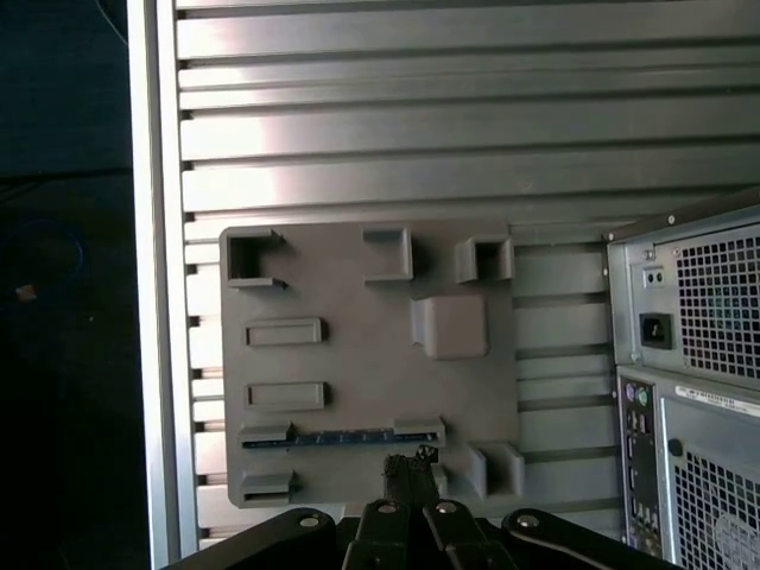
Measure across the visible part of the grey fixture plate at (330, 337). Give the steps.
True span ~ 21.5 cm
Edges: (225, 372), (513, 363)
Span in the image = sqrt((513 - 225)**2 + (372 - 363)**2) = 288 px
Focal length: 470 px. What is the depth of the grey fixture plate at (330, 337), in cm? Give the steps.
Distance from the camera = focal length * true span / span in the image = 470 * 21.5 / 288 = 35.1 cm
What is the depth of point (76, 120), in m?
1.190
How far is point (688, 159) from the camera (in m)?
0.367
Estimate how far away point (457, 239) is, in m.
0.355
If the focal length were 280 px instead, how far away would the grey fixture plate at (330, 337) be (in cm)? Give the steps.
Distance from the camera = focal length * true span / span in the image = 280 * 21.5 / 288 = 20.9 cm
